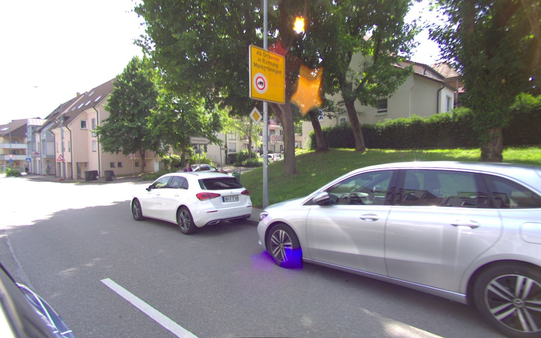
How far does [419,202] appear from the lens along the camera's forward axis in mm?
2956

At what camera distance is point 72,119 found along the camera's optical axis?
37309 mm

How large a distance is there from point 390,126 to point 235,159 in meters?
27.6

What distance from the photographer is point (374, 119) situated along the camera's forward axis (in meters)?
22.9

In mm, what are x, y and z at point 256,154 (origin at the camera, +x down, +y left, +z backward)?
(-1777, 1349, -38635)

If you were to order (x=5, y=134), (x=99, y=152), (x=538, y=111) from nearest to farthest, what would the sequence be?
(x=538, y=111) → (x=99, y=152) → (x=5, y=134)

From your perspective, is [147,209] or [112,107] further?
[112,107]

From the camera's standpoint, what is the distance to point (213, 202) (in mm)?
6286

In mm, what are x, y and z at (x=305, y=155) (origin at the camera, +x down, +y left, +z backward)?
(-808, -2665, -18954)

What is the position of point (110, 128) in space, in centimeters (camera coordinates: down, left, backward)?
(-427, 1725, -3103)

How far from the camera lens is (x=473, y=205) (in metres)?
2.58

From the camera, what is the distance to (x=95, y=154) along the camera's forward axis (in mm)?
35507

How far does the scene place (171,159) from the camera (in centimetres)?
3871

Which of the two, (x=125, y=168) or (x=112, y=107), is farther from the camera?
(x=125, y=168)

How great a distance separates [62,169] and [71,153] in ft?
19.2

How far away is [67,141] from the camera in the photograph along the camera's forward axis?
37.4 m

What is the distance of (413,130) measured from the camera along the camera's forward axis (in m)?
17.2

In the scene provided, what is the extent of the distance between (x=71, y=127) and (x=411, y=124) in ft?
127

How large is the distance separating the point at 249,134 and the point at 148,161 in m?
14.5

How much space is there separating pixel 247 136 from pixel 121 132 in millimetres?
18910

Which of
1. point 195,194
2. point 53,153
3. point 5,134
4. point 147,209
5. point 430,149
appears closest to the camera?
point 195,194

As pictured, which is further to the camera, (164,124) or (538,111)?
(164,124)

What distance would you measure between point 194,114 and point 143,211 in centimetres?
2561
